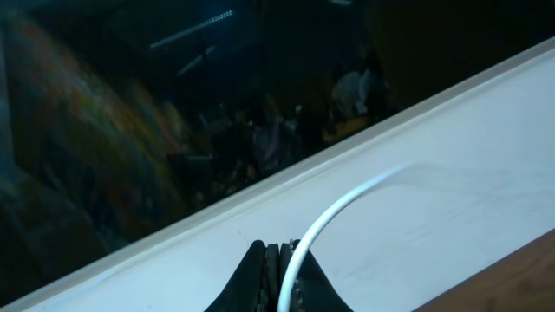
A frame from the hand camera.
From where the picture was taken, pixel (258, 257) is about 0.079 meters away.
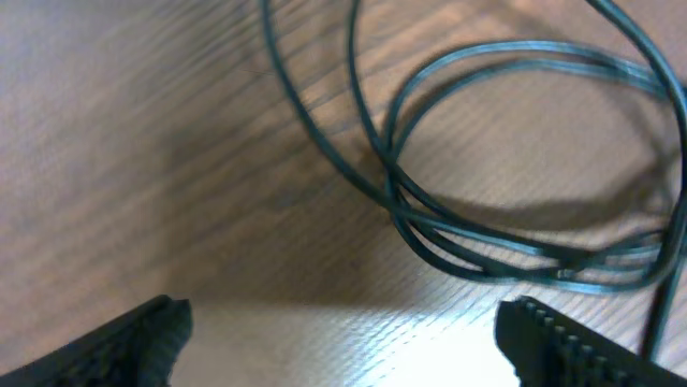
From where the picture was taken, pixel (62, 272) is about 0.161 meters away.
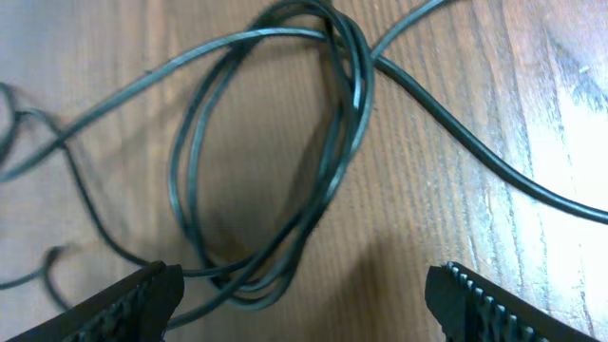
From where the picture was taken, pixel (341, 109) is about 0.149 meters away.
